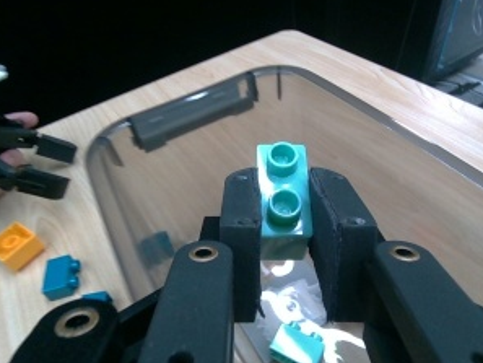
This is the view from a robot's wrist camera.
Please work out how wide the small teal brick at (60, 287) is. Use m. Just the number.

0.029

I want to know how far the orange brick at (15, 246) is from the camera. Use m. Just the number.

0.306

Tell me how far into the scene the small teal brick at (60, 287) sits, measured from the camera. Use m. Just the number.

0.278

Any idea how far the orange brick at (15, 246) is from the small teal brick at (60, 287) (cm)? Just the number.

6.8

